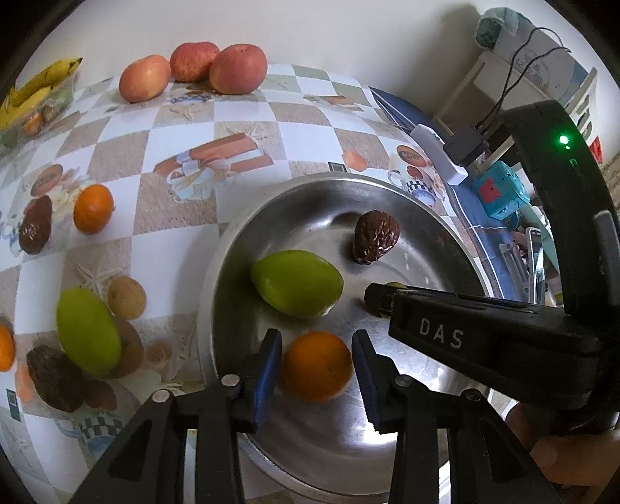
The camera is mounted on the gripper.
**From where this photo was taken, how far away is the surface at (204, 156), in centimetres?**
I'd say 17.3 centimetres.

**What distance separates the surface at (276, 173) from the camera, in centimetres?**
About 19.2 centimetres.

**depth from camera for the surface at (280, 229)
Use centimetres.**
It's 15.8 centimetres away.

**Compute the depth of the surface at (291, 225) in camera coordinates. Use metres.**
Close to 0.165 metres.

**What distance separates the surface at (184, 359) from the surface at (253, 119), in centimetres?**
~23.1 centimetres

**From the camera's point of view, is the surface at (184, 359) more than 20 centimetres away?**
no

